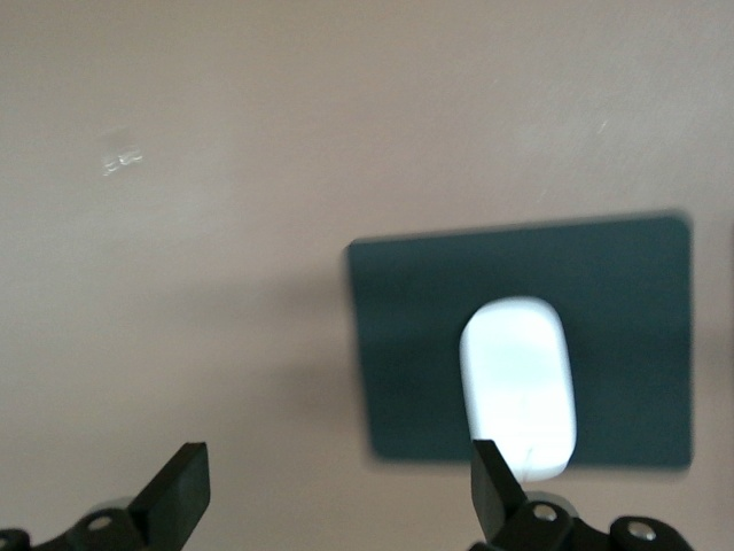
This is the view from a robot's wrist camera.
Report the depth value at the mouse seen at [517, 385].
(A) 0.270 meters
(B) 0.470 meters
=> (A) 0.270 meters
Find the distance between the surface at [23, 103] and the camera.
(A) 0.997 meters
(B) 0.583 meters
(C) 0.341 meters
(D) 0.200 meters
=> (C) 0.341 meters
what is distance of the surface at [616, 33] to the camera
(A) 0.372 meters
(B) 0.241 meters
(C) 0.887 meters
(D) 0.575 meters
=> (B) 0.241 meters
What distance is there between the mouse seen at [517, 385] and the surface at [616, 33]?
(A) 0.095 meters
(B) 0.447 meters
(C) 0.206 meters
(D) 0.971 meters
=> (C) 0.206 meters
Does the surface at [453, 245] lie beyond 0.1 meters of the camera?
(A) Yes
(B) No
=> (A) Yes
